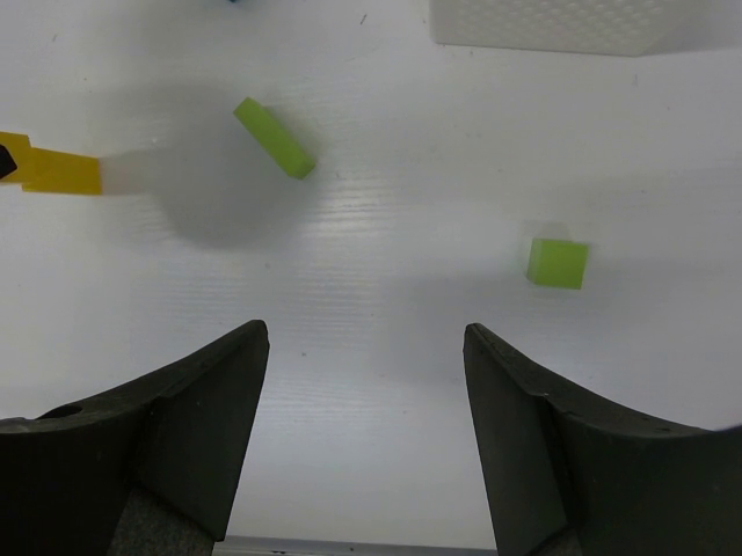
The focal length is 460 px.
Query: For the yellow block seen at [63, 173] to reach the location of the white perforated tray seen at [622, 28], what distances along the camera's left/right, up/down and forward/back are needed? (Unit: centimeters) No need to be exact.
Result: 31 cm right, 6 cm up, 5 cm back
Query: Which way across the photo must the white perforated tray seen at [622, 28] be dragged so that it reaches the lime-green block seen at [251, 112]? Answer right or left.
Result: left
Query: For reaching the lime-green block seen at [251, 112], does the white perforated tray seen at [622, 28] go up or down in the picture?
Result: down
